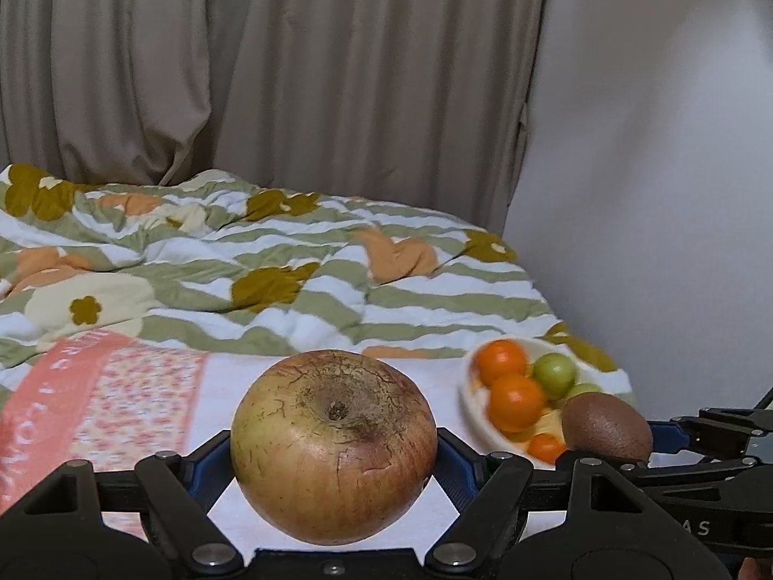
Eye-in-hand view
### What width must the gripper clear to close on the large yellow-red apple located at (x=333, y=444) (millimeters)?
63 mm.

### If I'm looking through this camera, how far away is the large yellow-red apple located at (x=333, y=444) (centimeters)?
11.1 cm.

